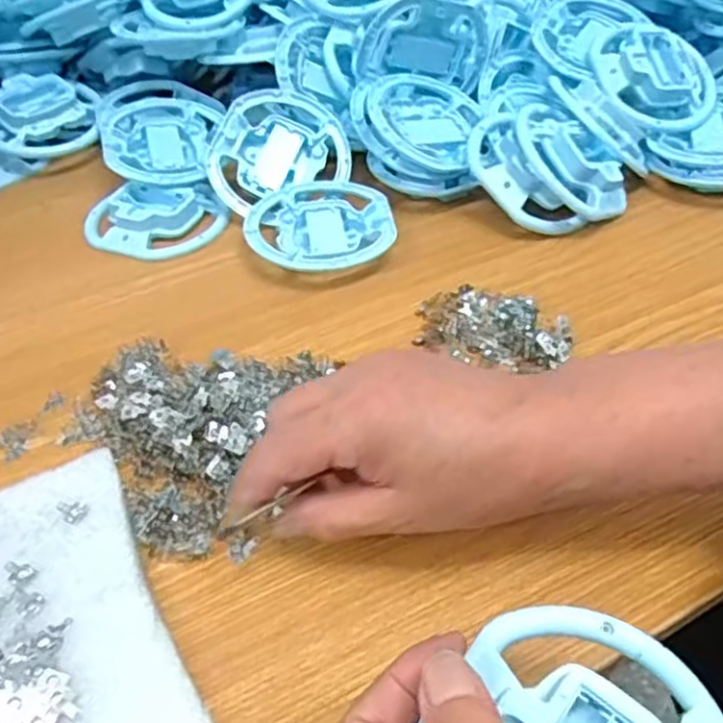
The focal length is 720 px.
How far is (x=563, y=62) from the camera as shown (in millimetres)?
577

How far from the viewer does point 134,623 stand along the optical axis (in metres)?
0.301

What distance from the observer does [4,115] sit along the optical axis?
1.950 feet

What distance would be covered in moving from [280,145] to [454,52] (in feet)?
0.529

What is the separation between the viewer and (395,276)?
490 millimetres

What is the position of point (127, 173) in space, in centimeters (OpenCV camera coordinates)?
(-17.6, -14.1, 53.9)

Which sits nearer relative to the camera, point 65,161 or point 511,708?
point 511,708

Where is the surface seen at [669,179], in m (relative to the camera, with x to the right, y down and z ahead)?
(0.239, -0.141, 0.556)

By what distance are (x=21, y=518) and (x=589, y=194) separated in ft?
1.354

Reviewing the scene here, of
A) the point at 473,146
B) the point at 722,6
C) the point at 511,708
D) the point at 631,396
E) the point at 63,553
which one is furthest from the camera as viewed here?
the point at 722,6

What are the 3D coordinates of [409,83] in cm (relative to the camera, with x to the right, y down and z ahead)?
(3.7, -21.8, 56.1)

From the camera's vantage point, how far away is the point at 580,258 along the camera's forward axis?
500mm

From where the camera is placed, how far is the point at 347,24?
584 mm

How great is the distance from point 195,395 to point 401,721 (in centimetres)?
21.3

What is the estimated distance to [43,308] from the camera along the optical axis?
1.555 feet

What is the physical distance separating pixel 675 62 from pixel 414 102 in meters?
0.208

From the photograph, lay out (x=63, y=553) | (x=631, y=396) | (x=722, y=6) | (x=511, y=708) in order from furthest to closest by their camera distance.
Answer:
1. (x=722, y=6)
2. (x=63, y=553)
3. (x=631, y=396)
4. (x=511, y=708)

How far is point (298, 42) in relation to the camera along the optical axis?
0.581 meters

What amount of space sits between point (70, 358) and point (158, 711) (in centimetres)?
23.5

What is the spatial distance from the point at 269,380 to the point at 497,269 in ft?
0.607

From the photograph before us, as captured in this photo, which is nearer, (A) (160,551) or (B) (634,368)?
(B) (634,368)

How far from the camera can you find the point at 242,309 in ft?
1.547

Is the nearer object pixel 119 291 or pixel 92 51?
pixel 119 291
